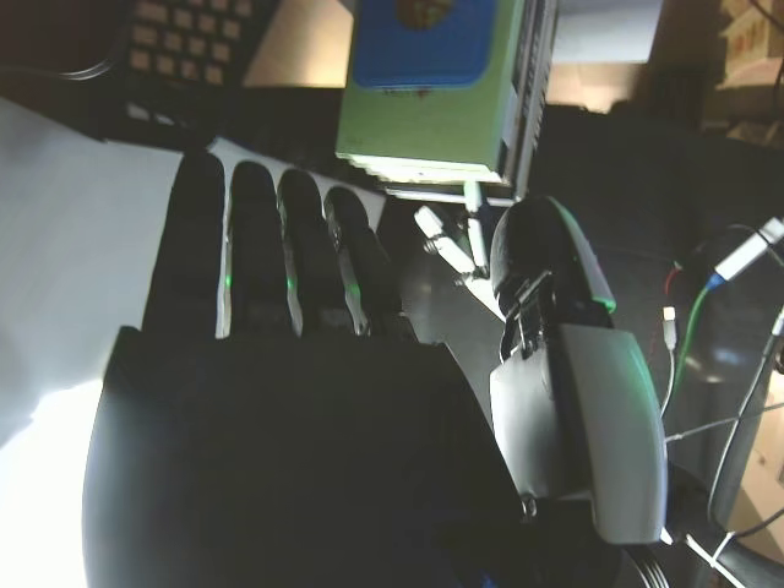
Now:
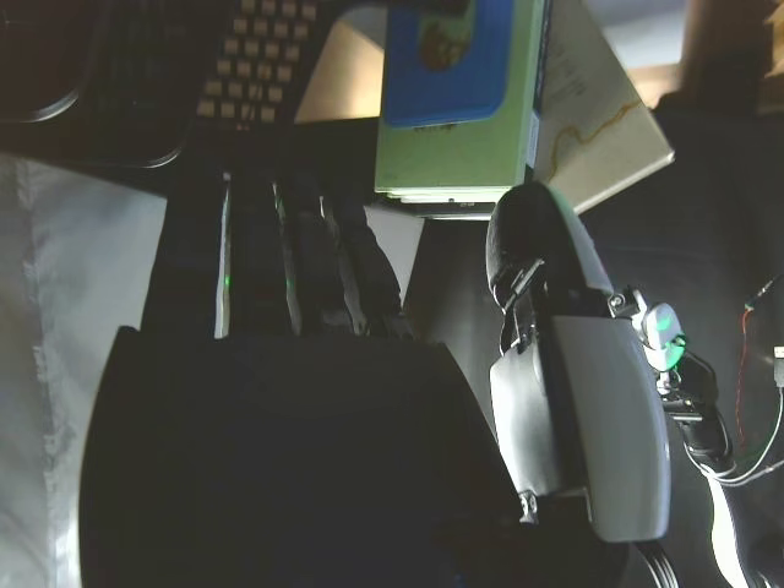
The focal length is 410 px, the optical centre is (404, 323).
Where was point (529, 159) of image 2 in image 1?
[505, 137]
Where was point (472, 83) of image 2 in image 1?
[450, 48]
